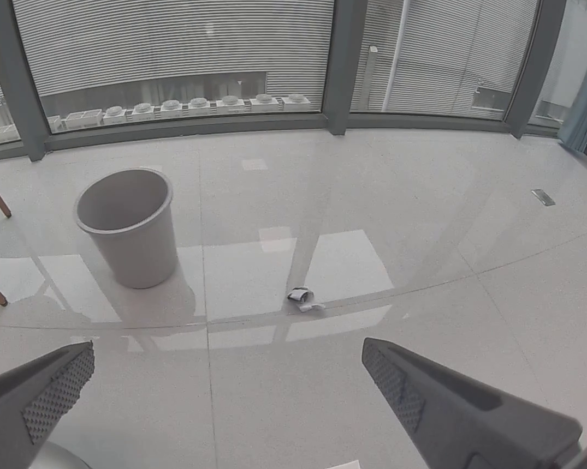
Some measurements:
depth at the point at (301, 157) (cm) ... 116.1
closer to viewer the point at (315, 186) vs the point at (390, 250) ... point at (390, 250)
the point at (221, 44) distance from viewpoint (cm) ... 102.8
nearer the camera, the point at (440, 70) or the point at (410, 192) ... point at (410, 192)
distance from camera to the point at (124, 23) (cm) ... 82.7
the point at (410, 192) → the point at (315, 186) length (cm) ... 37.9
